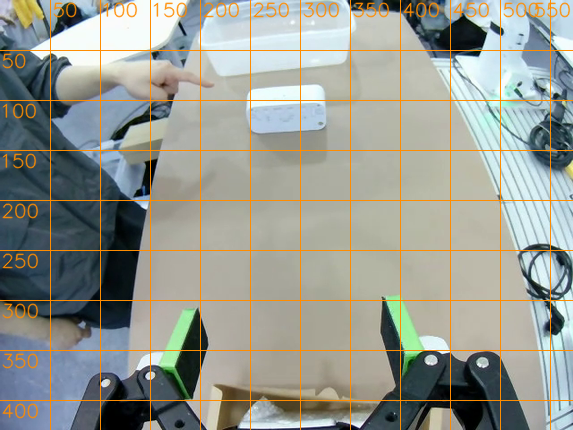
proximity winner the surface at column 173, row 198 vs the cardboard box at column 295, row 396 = the cardboard box at column 295, row 396
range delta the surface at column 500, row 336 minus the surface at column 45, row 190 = -96 millimetres
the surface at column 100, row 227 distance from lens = 581 millimetres
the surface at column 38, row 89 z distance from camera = 448 millimetres
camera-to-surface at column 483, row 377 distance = 79 millimetres
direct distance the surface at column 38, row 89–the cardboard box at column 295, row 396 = 662 millimetres
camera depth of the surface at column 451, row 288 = 411 millimetres
